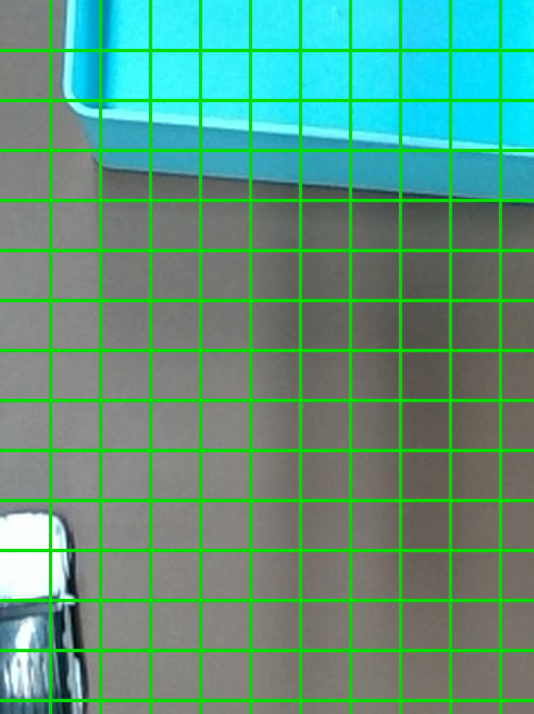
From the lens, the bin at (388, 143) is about 0.47 metres away.
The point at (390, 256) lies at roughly 0.56 metres from the camera.
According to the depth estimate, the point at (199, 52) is 0.56 metres from the camera.
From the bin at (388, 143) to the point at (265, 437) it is 0.19 metres.
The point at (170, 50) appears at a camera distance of 0.56 metres.
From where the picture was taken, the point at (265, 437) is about 0.53 metres away.
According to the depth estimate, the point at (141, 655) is 0.51 metres from the camera.
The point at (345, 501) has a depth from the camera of 0.54 metres.
